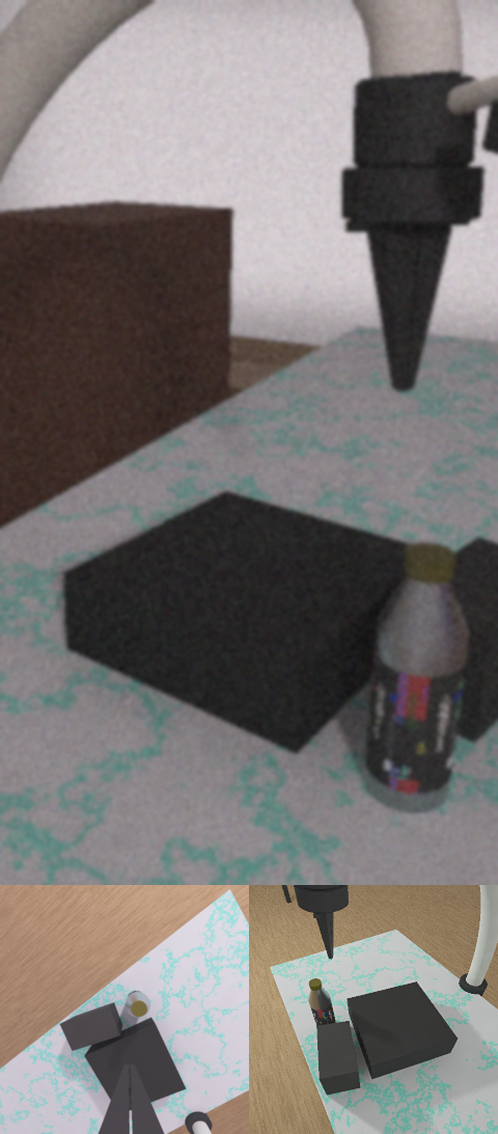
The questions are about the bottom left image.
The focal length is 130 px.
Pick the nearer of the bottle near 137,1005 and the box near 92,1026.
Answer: the bottle
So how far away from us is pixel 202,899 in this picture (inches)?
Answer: 39.4 inches
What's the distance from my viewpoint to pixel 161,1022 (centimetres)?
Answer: 40.1 centimetres
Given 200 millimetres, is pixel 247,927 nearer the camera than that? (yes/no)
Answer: no
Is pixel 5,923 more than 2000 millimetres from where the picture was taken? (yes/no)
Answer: no
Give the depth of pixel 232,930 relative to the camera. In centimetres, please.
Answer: 34.1 centimetres
